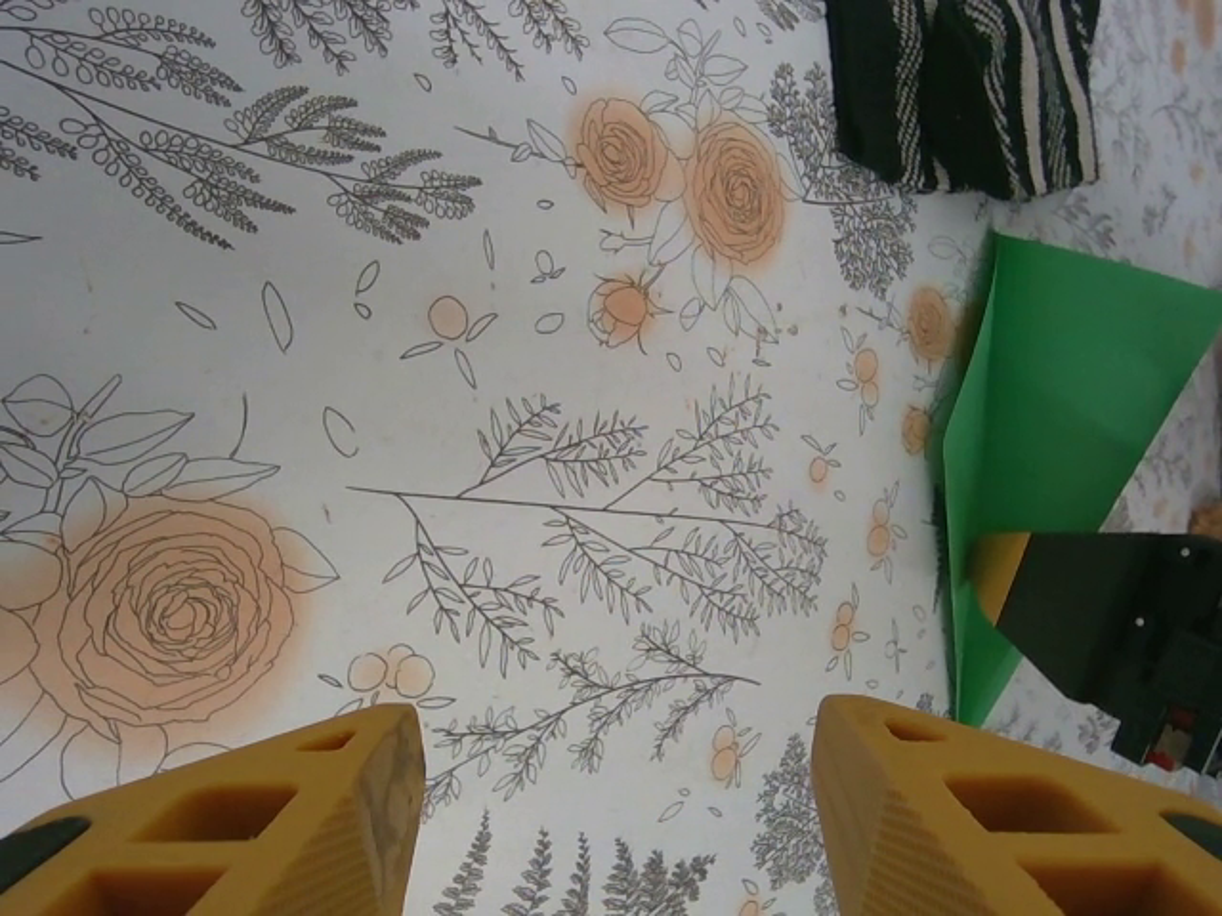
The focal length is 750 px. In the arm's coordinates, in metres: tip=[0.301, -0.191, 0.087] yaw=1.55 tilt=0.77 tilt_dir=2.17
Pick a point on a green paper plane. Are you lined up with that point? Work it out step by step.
Green paper plane: at (1062, 411)
Where the gripper would land if lowered vertically: (384, 621)
Offset right in the image ≈ 0.249 m
Offset up in the image ≈ 0.044 m
Image right, in the arm's axes = (cos(yaw), sin(yaw)) = (cos(1.55), sin(1.55)) = (0.021, 1.000)
Image up, in the arm's axes = (-sin(yaw), cos(yaw)) = (-1.000, 0.021)
Move = offset right × image right + offset up × image up = 0.249 × (0.021, 1.000) + 0.044 × (-1.000, 0.021) = (-0.039, 0.250) m
Target = tip + move = (0.301, -0.191) + (-0.039, 0.250) = (0.262, 0.059) m
Length of the move = √((-0.039)² + 0.250²) = 0.253 m
Lined up (within 0.02 m)? 0.253 ≥ 0.02, so no
